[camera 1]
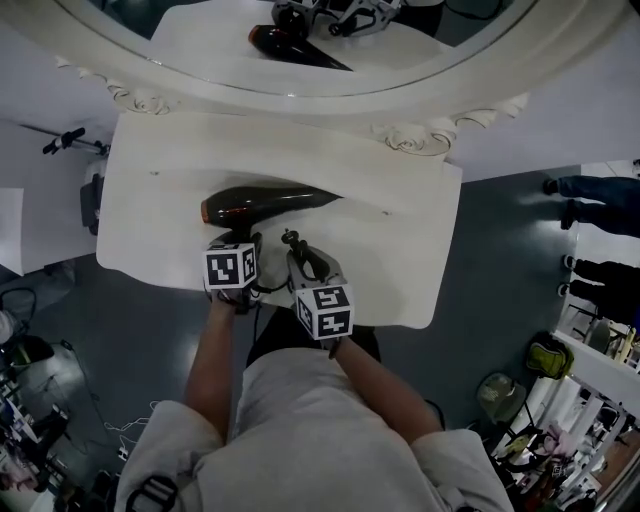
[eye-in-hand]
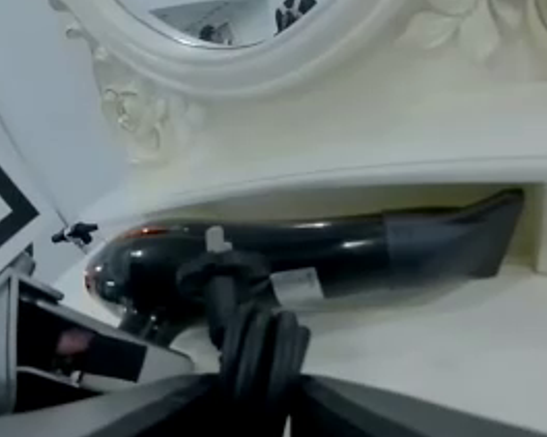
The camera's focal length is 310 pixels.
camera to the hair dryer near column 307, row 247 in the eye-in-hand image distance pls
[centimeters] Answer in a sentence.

I'd estimate 17.1 centimetres.

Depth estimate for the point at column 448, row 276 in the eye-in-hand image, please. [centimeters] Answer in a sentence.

I'd estimate 16.4 centimetres.

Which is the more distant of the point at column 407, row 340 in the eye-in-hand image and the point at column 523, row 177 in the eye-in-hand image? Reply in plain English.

The point at column 407, row 340 in the eye-in-hand image, I'd say.

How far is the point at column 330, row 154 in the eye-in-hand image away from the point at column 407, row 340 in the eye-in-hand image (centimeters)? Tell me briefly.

Around 13.1 centimetres, point to point.

